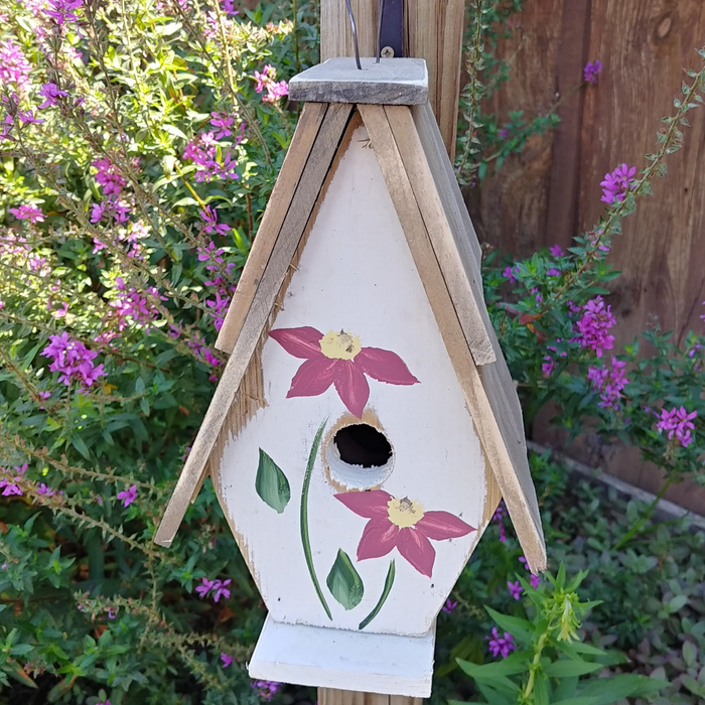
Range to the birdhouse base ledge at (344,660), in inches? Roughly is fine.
About 24in.
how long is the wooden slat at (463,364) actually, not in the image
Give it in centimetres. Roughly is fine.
About 24cm.
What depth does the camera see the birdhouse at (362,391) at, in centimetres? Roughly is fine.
About 54cm.
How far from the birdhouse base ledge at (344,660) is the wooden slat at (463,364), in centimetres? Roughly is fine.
About 21cm.
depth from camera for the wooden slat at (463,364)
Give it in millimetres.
About 500mm.
